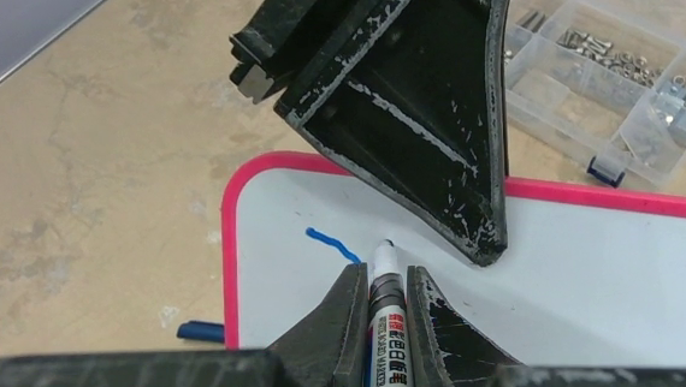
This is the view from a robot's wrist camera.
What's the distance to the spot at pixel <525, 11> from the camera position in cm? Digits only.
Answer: 46.2
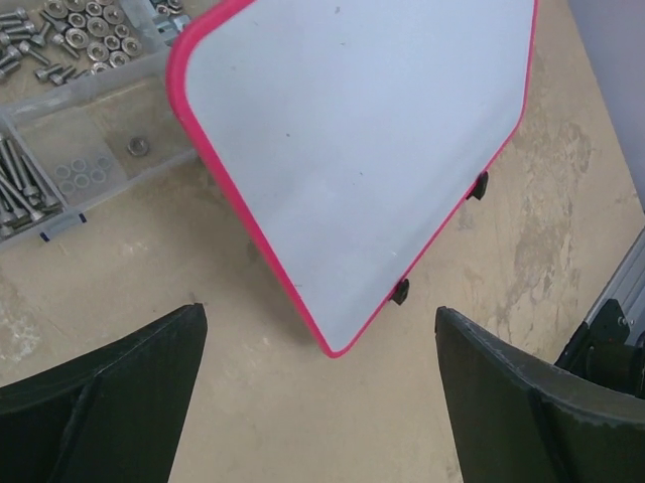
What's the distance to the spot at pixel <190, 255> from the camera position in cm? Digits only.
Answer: 33.3
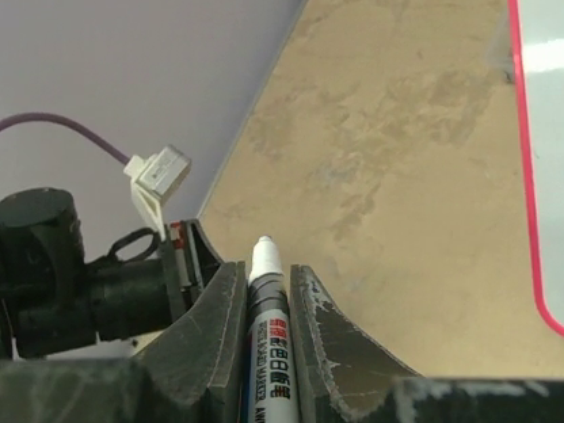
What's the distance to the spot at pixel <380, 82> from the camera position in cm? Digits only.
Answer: 67.1
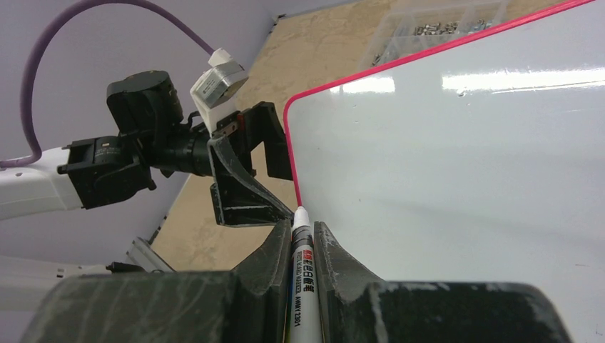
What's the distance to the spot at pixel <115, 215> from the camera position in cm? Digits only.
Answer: 73.7
